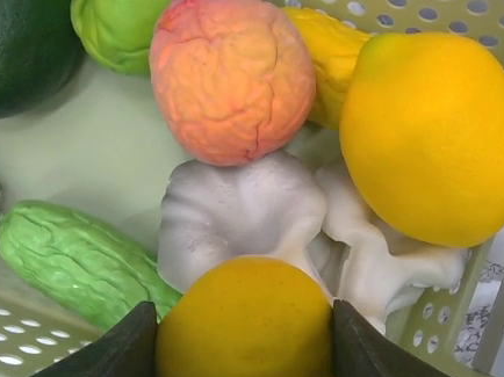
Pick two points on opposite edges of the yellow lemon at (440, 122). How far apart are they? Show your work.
Physical size ≈ 7.3 cm
Edges: (412, 237), (462, 38)
Size in the image = √((462 − 412)² + (237 − 38)²) = 205 px
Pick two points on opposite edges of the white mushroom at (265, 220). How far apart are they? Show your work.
Physical size ≈ 6.8 cm
Edges: (162, 220), (322, 220)
Size in the image = 322 − 162 = 160 px
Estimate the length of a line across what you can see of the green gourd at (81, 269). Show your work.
Physical size ≈ 4.2 cm
Edges: (60, 303), (110, 225)
Size in the image = √((110 − 60)² + (303 − 225)²) = 93 px
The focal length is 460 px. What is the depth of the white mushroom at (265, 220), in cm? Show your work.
Distance = focal length × physical size / size in the image = 460 × 6.8 / 160 = 19.6 cm
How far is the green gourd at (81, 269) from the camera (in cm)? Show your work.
Distance = focal length × physical size / size in the image = 460 × 4.2 / 93 = 20.8 cm
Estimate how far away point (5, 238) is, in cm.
20.1
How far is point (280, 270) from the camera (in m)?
0.131
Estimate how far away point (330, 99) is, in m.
0.201
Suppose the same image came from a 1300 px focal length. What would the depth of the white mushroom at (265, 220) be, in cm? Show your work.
Distance = focal length × physical size / size in the image = 1300 × 6.8 / 160 = 55.2 cm
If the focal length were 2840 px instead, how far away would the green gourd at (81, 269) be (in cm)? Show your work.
Distance = focal length × physical size / size in the image = 2840 × 4.2 / 93 = 128.3 cm
